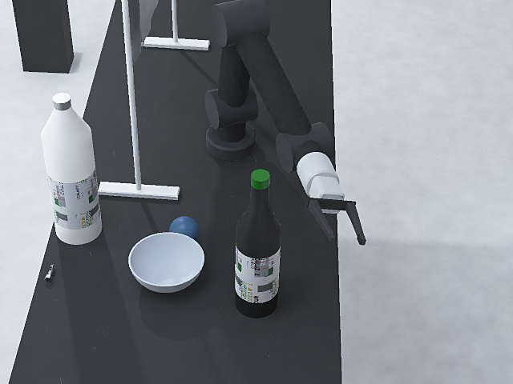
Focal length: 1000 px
1. Depth estimate for the point at [260, 300], please. (in feet) Answer in JSON.
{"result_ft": 5.7}
2. Estimate the camera's range to the bowl at [166, 262]. (in feet) Answer in JSON.
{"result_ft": 6.1}
3. Which sits in front relative to the camera, the point at [74, 102] or the ball at [185, 227]? Answer in JSON.
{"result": "ball at [185, 227]"}
4. Depth to the bottle at [257, 252], please. (in feet) Answer in JSON.
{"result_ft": 5.4}
5. 25 ft — is the point at [356, 190] closer than that to the camera? Answer in JSON.
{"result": true}
